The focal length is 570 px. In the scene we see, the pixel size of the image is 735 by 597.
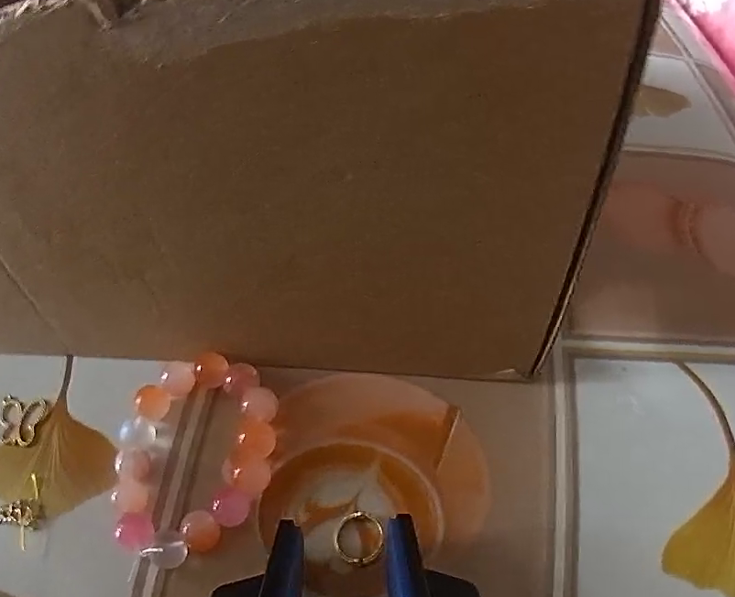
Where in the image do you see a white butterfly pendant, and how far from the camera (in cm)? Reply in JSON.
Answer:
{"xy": [21, 420], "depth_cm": 15.0}

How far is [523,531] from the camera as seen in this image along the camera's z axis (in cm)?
12.4

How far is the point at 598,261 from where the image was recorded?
174 millimetres

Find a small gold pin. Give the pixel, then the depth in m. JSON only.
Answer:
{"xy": [18, 515], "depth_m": 0.132}

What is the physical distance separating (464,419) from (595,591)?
5.5 cm

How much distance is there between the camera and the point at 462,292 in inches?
4.89

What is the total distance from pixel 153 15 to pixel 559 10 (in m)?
0.060

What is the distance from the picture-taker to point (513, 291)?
122 mm

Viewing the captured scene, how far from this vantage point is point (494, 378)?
149 mm

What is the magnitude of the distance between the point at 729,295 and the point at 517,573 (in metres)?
0.118

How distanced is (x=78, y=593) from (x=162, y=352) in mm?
71

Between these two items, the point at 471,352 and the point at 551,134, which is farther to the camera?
the point at 471,352

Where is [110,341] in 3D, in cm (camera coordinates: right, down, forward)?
(-7.4, 1.0, 15.4)

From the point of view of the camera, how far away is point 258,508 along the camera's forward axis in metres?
0.131

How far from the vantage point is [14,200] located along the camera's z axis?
0.357 feet

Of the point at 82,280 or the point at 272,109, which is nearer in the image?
the point at 272,109

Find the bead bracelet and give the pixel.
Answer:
(195,462)

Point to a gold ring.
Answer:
(358, 537)

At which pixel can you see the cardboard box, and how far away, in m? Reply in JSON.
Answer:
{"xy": [294, 165], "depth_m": 0.101}

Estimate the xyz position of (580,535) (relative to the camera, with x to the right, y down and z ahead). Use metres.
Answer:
(0.052, 0.055, 0.122)

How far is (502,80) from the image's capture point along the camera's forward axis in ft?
0.279
